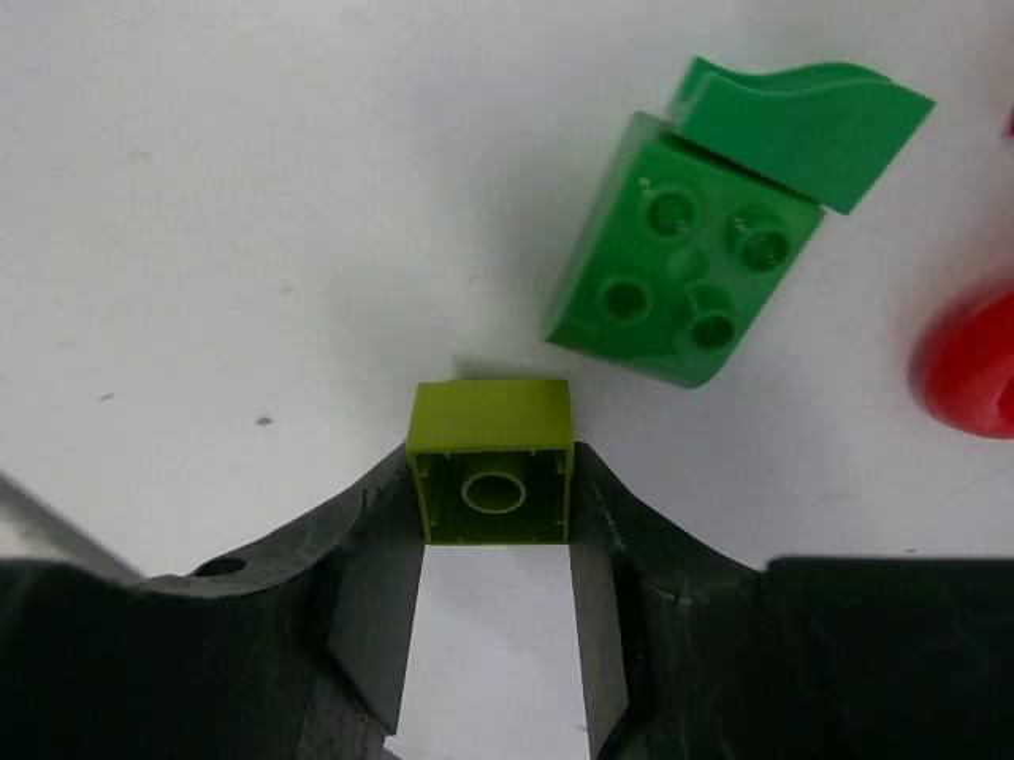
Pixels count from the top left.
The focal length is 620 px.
Taking its longest dimension, the small green lego at <818, 127> measures about 35mm.
